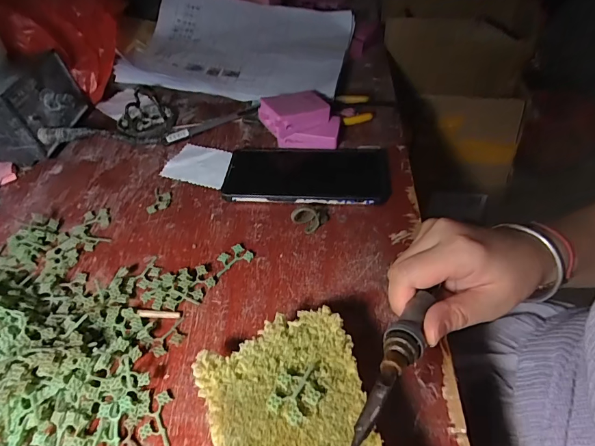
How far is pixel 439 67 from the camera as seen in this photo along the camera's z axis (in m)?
0.616

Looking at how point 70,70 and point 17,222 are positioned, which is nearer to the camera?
point 17,222

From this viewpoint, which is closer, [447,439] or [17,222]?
[447,439]

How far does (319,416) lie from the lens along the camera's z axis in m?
0.207

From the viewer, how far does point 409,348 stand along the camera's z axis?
215 millimetres

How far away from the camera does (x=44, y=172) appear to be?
0.444 m

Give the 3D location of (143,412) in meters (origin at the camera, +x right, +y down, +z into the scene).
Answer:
(-0.102, 0.125, 0.252)

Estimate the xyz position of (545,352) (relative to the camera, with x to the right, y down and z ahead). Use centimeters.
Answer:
(21.2, 11.1, 32.7)

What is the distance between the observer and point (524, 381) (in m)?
0.317

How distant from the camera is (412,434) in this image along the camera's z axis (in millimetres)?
236

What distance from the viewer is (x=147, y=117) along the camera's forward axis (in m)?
0.510

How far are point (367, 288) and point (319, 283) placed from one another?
0.040m

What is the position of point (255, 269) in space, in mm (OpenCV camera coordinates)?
(-36, 41, 330)

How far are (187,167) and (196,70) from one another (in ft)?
0.605

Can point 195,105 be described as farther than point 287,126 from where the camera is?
Yes

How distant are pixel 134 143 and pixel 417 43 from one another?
44.0 cm

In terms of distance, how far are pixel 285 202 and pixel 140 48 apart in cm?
37.3

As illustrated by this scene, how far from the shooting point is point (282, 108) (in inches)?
16.65

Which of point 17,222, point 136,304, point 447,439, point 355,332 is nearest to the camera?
point 447,439

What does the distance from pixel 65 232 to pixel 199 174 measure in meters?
0.142

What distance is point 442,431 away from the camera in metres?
0.236

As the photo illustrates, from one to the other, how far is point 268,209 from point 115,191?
17.2 centimetres

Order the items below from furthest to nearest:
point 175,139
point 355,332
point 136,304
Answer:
point 175,139 > point 136,304 > point 355,332
